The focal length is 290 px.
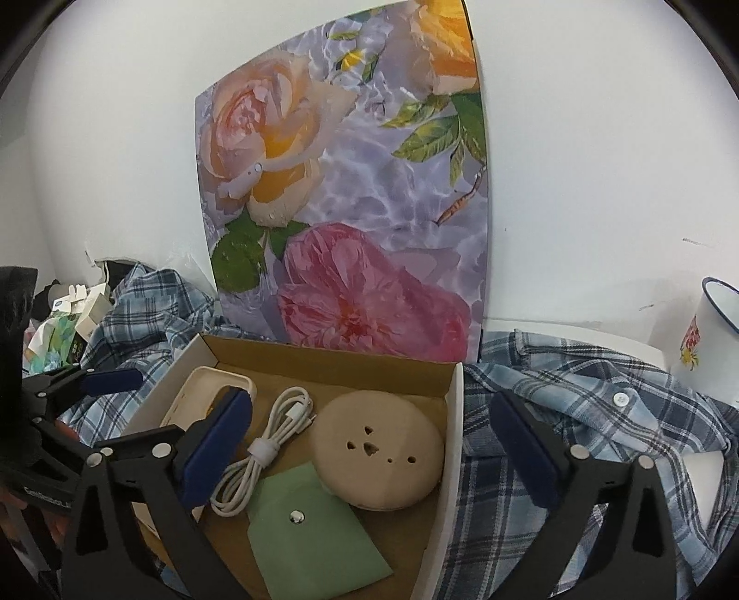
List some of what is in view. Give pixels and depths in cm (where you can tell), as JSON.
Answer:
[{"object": "coiled white cable", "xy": [273, 443]}, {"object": "plaid shirt", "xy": [578, 416], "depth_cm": 12.7}, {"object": "pale green pouch", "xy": [314, 540], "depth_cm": 11.9}]

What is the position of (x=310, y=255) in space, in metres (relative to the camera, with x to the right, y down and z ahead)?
(-0.047, -0.044, 0.227)

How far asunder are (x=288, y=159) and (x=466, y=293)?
0.171 m

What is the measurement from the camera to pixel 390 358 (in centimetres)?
18.5

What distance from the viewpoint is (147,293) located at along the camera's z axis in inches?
12.31

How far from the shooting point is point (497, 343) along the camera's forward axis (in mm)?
214

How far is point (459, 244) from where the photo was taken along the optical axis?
172 millimetres

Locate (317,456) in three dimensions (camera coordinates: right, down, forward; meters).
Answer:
(-0.028, 0.079, 0.137)

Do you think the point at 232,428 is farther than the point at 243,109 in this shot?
No

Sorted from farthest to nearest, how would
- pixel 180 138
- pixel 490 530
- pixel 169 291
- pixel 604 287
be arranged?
pixel 169 291 → pixel 180 138 → pixel 604 287 → pixel 490 530

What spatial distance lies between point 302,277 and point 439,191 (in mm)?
135

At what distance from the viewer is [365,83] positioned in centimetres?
15.0

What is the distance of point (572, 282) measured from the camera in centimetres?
22.1

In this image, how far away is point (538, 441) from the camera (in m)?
0.070

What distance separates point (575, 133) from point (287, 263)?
273 millimetres

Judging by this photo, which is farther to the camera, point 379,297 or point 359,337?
point 359,337

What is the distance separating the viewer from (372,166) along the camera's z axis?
17.5 centimetres

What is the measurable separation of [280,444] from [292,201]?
0.610 feet
